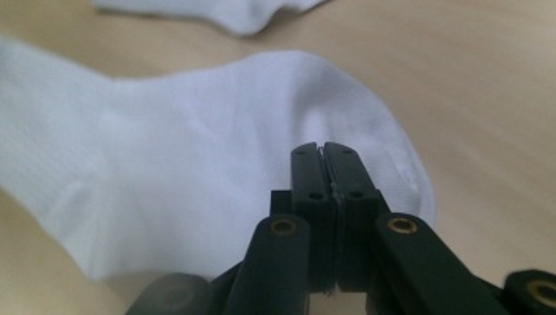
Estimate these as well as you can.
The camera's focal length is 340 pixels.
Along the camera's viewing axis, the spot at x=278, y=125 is 19 cm out.
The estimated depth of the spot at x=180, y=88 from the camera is 22 cm.
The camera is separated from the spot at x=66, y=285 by 19 cm.
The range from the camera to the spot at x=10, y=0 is 27 cm.
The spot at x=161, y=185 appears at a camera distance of 19 cm.
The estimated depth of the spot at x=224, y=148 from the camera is 20 cm.
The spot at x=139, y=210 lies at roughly 19 cm from the camera.
